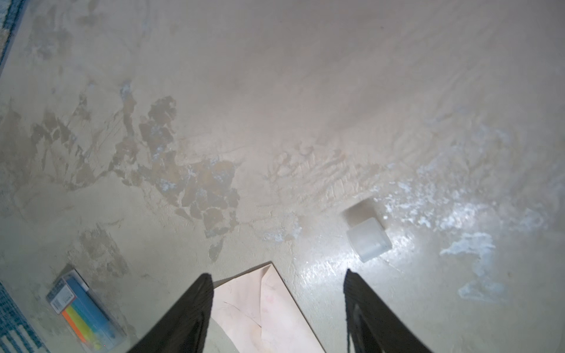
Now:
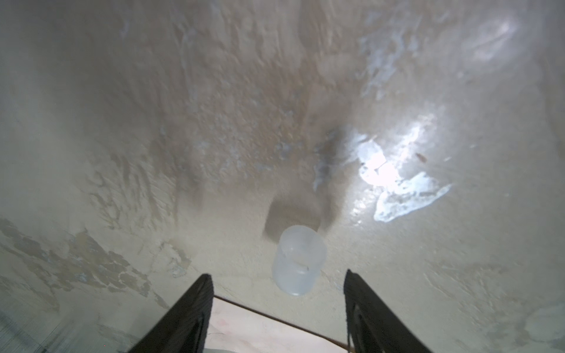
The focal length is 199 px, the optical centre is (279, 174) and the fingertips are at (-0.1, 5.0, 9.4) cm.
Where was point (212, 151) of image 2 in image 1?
[406, 194]
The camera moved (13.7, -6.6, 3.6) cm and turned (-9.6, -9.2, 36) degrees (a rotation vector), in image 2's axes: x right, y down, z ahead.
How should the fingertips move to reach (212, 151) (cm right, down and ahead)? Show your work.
Match in image 1: (406, 194)
Lens distortion: small
Without the rotation = (406, 194) rotated by (9.6, 9.2, -36) degrees = (434, 61)
Parallax in x = 434 - 212 = 222 px
Pixels from centre = 434 - 279 = 155 px
Depth = (focal length * move right - pixels from centre * move ahead) / parallax = (199 * 13.7 - 155 * 3.6) / 222 = (2726.3 - 558) / 222 = 2168.3 / 222 = 9.8 cm
Right of the camera = (x - centre x) * depth / focal length = (212 - 279) * 9.8 / 199 = -3.3 cm
Down from the camera = (y - centre y) * depth / focal length = (151 - 174) * 9.8 / 199 = -1.1 cm
From the fingertips = (right, down, depth) - fingertips = (-3.3, -1.1, 9.8) - (-0.1, 5.0, 9.4) = (-3.2, -6.1, 0.4) cm
Would closing now pinch that exact spot? no
